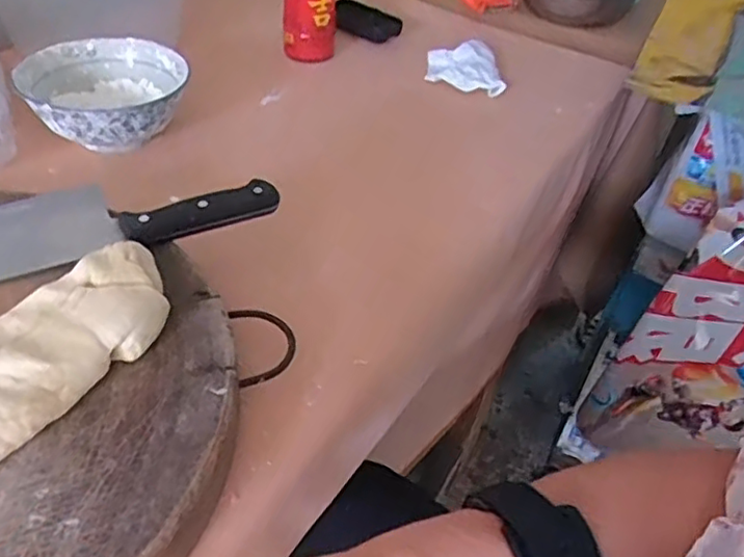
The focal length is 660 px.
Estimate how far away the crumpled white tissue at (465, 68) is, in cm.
80.0
